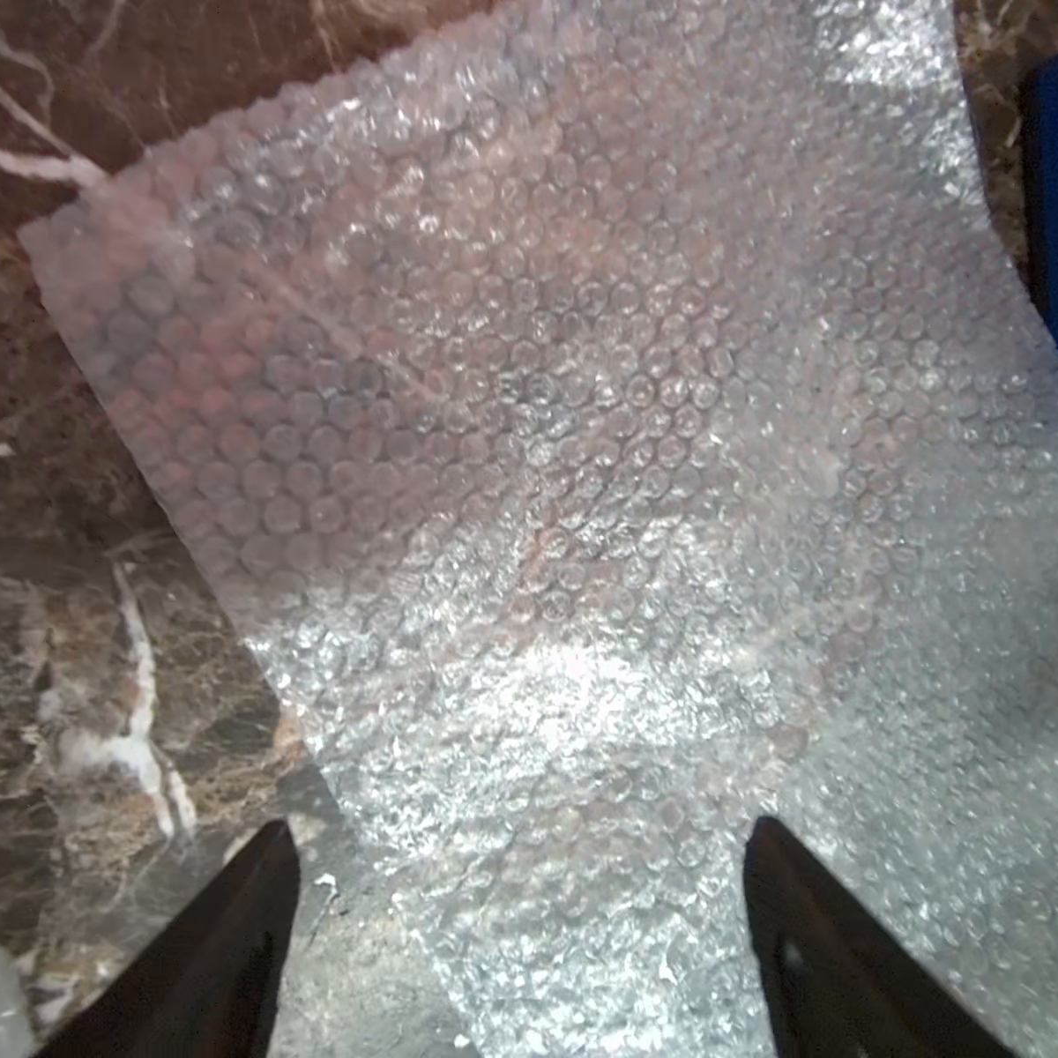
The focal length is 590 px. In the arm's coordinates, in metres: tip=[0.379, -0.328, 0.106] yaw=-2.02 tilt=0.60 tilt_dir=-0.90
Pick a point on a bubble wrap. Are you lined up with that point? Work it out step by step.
Bubble wrap: pixel (559, 339)
Spot straight below the gripper: (439, 714)
Error right in the image ≈ 0.036 m
Error up in the image ≈ 0.107 m
Image right, in the arm's axes = (cos(yaw), sin(yaw)) = (cos(-2.02), sin(-2.02)) = (-0.434, -0.901)
Image up, in the arm's axes = (-sin(yaw), cos(yaw)) = (0.901, -0.434)
Move = error right × image right + error up × image up = 0.036 × (-0.434, -0.901) + 0.107 × (0.901, -0.434) = (0.081, -0.079) m
New position = tip + move = (0.379, -0.328) + (0.081, -0.079) = (0.460, -0.407) m
Length of the move = √(0.081² + (-0.079)²) = 0.113 m
Lined up (within 0.02 m)? 0.113 ≥ 0.02, so no
